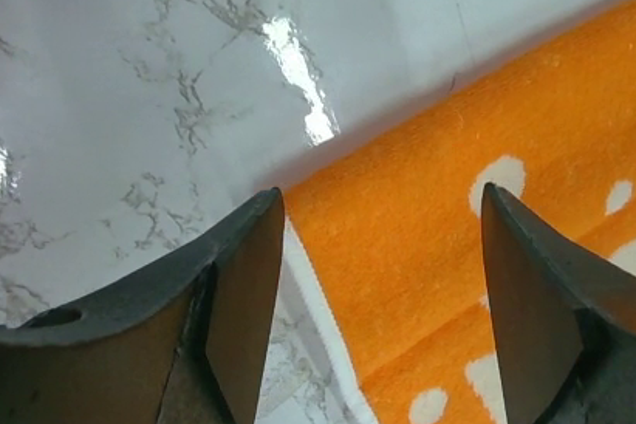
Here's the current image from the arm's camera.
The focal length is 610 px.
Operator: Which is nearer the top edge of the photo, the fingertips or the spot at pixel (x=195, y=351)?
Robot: The fingertips
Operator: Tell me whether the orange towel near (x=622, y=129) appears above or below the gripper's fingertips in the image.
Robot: Above
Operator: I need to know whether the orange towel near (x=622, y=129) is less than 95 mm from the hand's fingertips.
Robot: No
